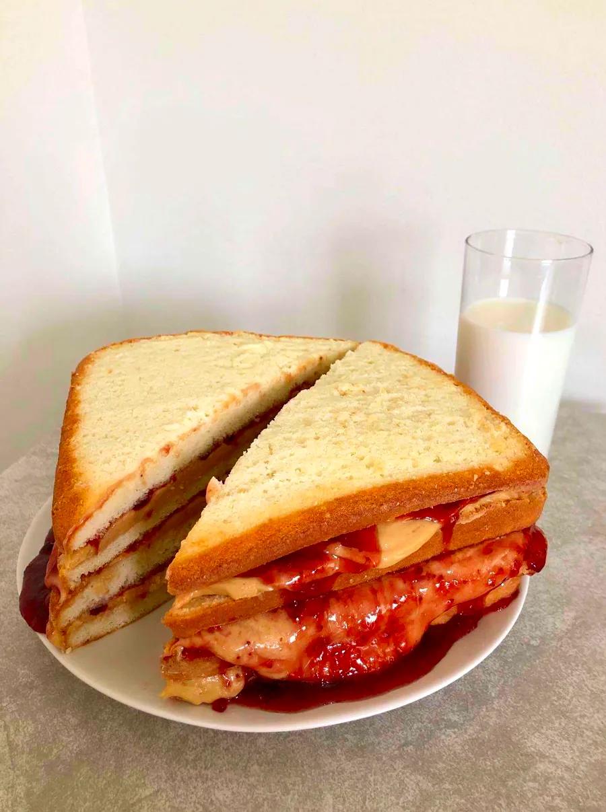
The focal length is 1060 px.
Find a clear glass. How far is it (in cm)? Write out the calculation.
Pixel: (520, 321)
Opposite edges: (523, 231), (538, 448)
Size in pixels = √((538 - 523)² + (448 - 231)²) = 218 px
Physical size ≈ 13.5 cm
Distance = focal length × physical size / size in pixels = 1060 × 13.5 / 218 = 65.6 cm
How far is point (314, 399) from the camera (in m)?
0.59
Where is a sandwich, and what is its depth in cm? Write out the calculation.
Pixel: (353, 533)
Opposite edges: (165, 673), (506, 420)
Size in pixels = √((506 - 165)² + (673 - 420)²) = 425 px
Physical size ≈ 20.6 cm
Distance = focal length × physical size / size in pixels = 1060 × 20.6 / 425 = 51.4 cm
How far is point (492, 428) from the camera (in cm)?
56.5
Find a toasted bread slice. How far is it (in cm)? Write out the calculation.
Pixel: (356, 462)
Opposite edges: (167, 572), (489, 407)
Size in pixels = √((489 - 167)² + (572 - 407)²) = 362 px
Physical size ≈ 18.3 cm
Distance = focal length × physical size / size in pixels = 1060 × 18.3 / 362 = 53.6 cm
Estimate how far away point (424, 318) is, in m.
0.79
